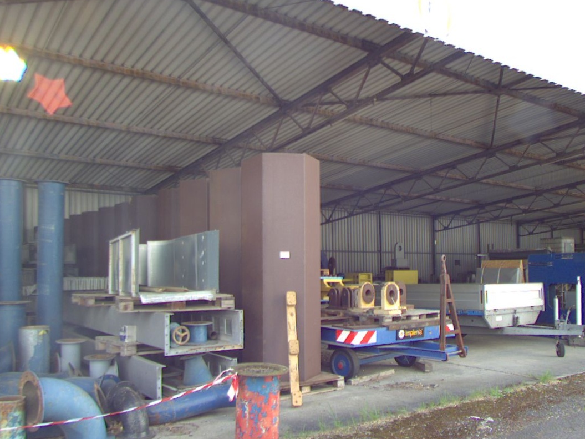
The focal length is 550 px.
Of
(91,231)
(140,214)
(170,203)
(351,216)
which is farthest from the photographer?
(351,216)

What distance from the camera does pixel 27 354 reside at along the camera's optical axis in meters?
5.94

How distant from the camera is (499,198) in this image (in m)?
24.8

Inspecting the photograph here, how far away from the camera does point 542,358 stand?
27.5 ft

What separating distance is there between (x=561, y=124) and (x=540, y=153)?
3422mm

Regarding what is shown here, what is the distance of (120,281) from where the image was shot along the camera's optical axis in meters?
7.44

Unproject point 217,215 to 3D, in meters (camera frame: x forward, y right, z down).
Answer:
(7.15, -0.98, -0.05)

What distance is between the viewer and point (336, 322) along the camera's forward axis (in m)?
7.40

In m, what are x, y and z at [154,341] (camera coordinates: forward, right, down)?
(5.54, -1.41, 1.20)

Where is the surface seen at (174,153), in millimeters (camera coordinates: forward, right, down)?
(15568, -3300, -1770)

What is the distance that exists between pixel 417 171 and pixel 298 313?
13.6 metres

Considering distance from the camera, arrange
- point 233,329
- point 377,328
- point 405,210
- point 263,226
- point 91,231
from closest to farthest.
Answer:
point 233,329 → point 263,226 → point 377,328 → point 91,231 → point 405,210

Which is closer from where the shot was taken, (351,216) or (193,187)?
(193,187)

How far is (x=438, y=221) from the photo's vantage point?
28.1 m

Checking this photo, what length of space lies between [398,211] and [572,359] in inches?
722

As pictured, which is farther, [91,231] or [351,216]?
[351,216]

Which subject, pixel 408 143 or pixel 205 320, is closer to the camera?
pixel 205 320

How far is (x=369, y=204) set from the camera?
2446 centimetres

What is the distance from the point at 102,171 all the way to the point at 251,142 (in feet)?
16.3

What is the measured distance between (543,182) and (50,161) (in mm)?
18817

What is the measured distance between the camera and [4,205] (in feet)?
22.2

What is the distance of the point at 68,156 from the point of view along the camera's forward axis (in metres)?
14.9

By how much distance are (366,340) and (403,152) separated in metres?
11.3
